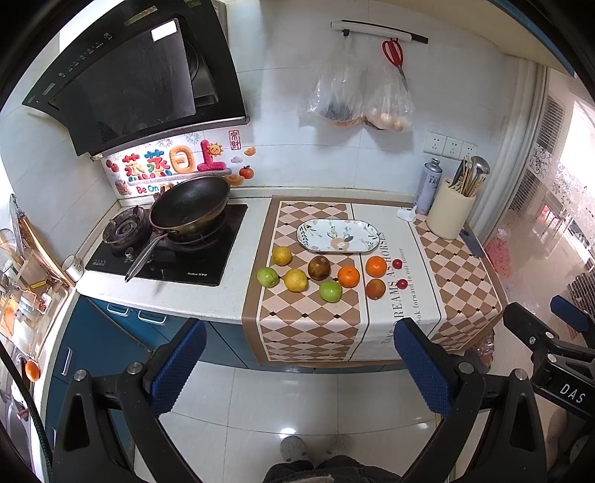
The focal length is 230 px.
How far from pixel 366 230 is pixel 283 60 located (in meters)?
0.660

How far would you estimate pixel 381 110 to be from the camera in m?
0.580

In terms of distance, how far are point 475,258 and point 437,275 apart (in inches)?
9.32

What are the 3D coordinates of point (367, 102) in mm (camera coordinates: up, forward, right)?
(485, 595, 220)

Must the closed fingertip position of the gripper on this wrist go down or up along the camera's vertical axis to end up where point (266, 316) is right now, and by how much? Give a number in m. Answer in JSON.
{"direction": "down", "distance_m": 0.131}

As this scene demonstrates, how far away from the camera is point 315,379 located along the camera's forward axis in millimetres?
1131

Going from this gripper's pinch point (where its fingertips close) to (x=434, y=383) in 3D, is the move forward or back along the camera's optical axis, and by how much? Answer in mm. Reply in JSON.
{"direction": "back", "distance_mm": 64}

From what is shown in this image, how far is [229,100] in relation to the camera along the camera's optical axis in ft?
1.865

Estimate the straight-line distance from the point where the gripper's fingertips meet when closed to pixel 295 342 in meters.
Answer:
0.547

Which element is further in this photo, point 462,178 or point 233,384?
point 233,384

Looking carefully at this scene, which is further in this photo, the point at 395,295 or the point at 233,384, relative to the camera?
the point at 233,384

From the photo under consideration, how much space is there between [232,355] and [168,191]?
0.739m

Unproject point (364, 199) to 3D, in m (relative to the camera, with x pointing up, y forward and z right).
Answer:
(0.227, 0.932, 0.282)

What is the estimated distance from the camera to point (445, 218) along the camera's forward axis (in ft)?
2.340

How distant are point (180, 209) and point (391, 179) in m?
0.856

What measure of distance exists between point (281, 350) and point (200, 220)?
18.64 inches

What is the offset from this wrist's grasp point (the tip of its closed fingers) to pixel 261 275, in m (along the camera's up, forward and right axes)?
(-0.027, 0.489, -0.102)

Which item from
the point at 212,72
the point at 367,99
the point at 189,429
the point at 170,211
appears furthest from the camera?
the point at 189,429

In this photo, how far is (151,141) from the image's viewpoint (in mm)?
661

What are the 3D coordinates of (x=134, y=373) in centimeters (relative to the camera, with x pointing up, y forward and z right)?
(-4.6, 6.1, -6.3)

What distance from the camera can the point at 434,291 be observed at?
0.607 metres

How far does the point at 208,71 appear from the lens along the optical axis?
0.467 m

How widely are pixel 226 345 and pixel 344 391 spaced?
0.725 m

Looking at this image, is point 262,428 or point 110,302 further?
point 262,428

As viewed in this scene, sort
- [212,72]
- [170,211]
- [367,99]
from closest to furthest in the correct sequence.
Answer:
1. [212,72]
2. [367,99]
3. [170,211]

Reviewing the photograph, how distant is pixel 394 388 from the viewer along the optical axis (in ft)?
3.479

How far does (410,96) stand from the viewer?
539 millimetres
